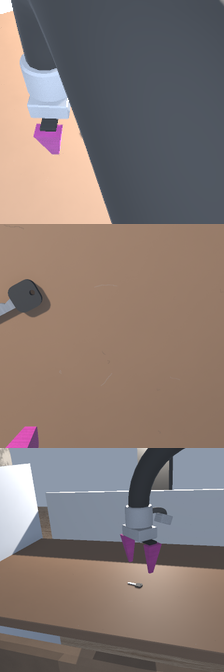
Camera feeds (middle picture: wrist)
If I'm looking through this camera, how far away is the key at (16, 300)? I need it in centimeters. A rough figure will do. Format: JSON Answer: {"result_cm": 19}
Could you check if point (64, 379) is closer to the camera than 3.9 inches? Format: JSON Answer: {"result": false}
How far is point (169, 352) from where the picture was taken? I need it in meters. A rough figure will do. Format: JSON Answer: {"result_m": 0.21}
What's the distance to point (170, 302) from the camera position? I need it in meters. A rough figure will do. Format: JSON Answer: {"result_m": 0.20}
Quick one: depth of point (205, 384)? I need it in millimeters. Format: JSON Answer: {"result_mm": 222}
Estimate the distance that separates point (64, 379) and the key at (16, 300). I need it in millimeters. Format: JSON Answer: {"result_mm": 72}
